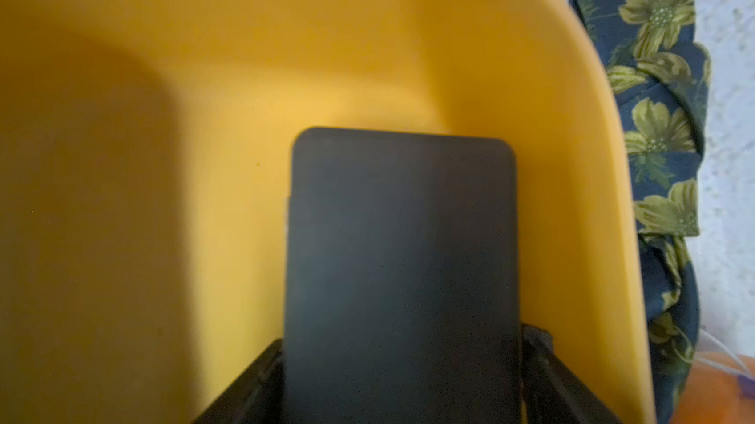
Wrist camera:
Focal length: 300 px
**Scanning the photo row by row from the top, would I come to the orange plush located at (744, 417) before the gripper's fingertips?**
no

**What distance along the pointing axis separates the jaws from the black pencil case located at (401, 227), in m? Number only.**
0.006

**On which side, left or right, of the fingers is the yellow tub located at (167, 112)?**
left

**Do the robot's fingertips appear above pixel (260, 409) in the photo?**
yes

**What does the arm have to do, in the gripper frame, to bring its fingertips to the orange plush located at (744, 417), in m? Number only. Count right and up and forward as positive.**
[0.132, -0.040, 0.006]

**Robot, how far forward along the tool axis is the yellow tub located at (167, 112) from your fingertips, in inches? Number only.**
0.9

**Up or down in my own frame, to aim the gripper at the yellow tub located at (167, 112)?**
up

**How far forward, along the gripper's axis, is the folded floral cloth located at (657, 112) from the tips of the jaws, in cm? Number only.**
7.7

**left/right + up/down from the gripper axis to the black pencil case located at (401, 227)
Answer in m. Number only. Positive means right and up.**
[-0.002, 0.043]

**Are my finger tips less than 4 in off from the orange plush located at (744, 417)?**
no

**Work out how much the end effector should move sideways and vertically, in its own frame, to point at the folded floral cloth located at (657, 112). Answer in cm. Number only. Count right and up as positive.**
[11.6, 5.5]

